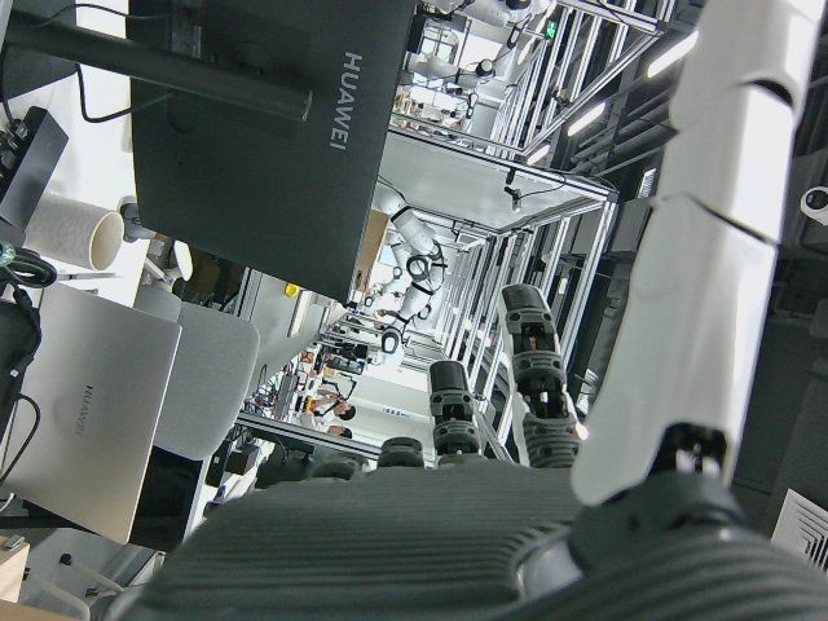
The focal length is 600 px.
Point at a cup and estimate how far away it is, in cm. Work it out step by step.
Location: (79, 233)
Edges: (66, 262), (82, 204)
Size in the image = √((82 - 66)² + (262 - 204)²) = 60 px
Real size ≈ 7.9 cm
Depth = focal length · real size / size in the image = 600 · 7.9 / 60 = 79.0 cm
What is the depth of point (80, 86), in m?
0.733
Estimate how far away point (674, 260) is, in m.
0.125
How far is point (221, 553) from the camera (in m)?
0.116
